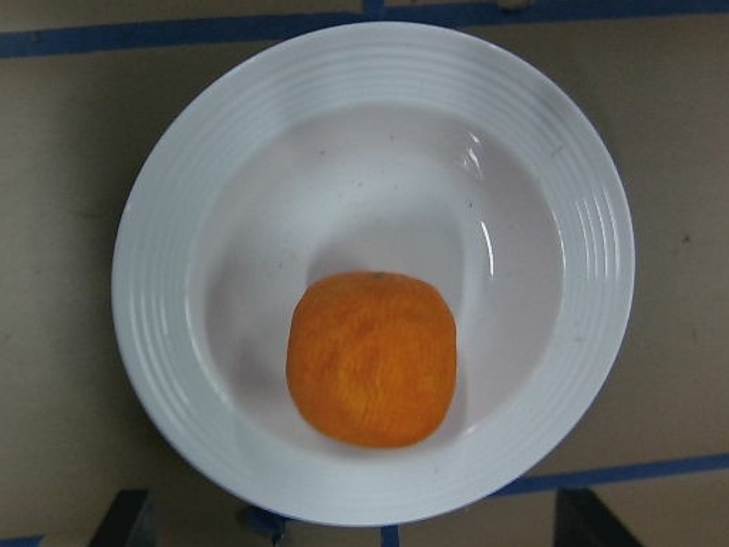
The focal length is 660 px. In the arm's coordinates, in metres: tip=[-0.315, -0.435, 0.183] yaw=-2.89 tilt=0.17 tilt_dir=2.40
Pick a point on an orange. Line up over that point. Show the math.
Orange: pixel (373, 336)
Going straight down, the gripper lands at: (295, 327)
Offset right in the picture ≈ 0.030 m
Offset up in the picture ≈ 0.003 m
Picture right, in the arm's axes = (cos(yaw), sin(yaw)) = (cos(-2.89), sin(-2.89)) = (-0.969, -0.249)
Picture up, in the arm's axes = (-sin(yaw), cos(yaw)) = (0.249, -0.969)
Move = offset right × picture right + offset up × picture up = 0.030 × (-0.969, -0.249) + 0.003 × (0.249, -0.969) = (-0.028, -0.010) m
New position = tip + move = (-0.315, -0.435) + (-0.028, -0.010) = (-0.343, -0.445) m
Length of the move = √((-0.028)² + (-0.010)²) = 0.030 m
Lined up already (within 0.02 m)? 0.030 ≥ 0.02, so no
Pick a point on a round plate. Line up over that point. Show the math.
Round plate: pixel (373, 147)
Going straight down, the gripper lands at: (295, 327)
Offset right in the picture ≈ 0.039 m
Offset up in the picture ≈ 0.076 m
Picture right, in the arm's axes = (cos(yaw), sin(yaw)) = (cos(-2.89), sin(-2.89)) = (-0.969, -0.249)
Picture up, in the arm's axes = (-sin(yaw), cos(yaw)) = (0.249, -0.969)
Move = offset right × picture right + offset up × picture up = 0.039 × (-0.969, -0.249) + 0.076 × (0.249, -0.969) = (-0.019, -0.083) m
New position = tip + move = (-0.315, -0.435) + (-0.019, -0.083) = (-0.334, -0.518) m
Length of the move = √((-0.019)² + (-0.083)²) = 0.085 m
Lined up already (within 0.02 m)? 0.085 ≥ 0.02, so no
